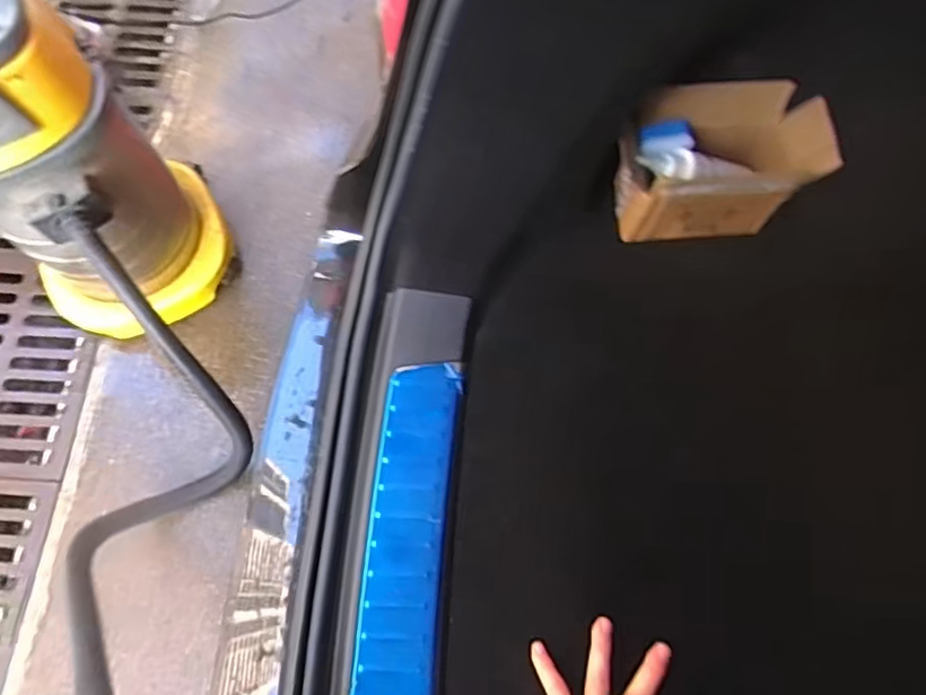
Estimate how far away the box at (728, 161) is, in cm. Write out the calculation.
Edges: (618, 162), (842, 162)
Actual size ~ 22.4 cm
Apparent size = 842 - 618 = 224 px
Focal length ~ 630 px
Depth = focal length * actual size / apparent size = 630 * 22.4 / 224 = 63.0 cm
